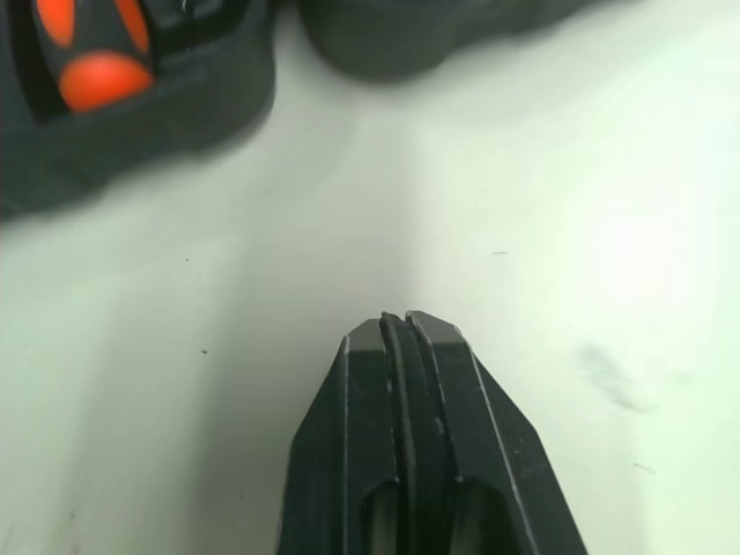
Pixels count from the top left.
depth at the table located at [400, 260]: 11.5 centimeters
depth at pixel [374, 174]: 12.4 centimeters
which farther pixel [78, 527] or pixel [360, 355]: Pixel [78, 527]
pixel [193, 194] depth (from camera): 12.1 centimeters
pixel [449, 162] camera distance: 12.5 centimeters
